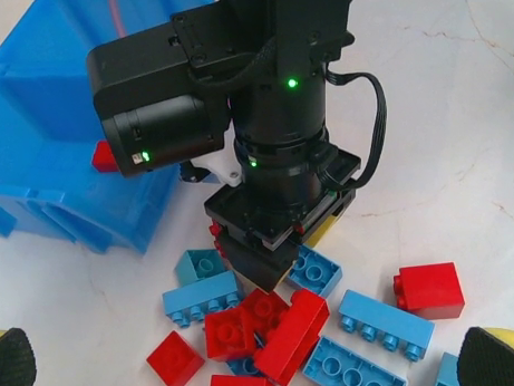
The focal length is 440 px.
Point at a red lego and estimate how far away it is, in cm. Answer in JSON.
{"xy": [428, 290], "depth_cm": 30.9}
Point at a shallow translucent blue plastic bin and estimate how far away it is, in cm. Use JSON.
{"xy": [7, 164], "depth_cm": 51.3}
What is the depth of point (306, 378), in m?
0.33
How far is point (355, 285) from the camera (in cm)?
35.8
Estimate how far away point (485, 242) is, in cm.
34.8
